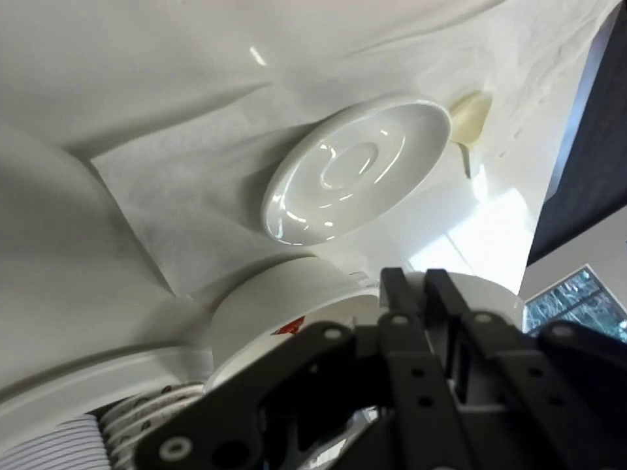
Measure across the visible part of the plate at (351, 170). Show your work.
True size: about 11.4 cm
Edge pixels: (269, 234), (436, 103)
Size in pixels = sqrt((436 - 269)^2 + (234 - 103)^2) = 212 px
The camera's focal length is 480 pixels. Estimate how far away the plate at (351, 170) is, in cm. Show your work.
Depth = focal length * true size / size in pixels = 480 * 11.4 / 212 = 25.8 cm
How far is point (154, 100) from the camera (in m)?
0.18
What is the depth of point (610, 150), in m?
3.06
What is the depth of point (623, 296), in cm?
439.2
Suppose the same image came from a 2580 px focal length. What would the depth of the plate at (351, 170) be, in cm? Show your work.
Depth = focal length * true size / size in pixels = 2580 * 11.4 / 212 = 138.7 cm
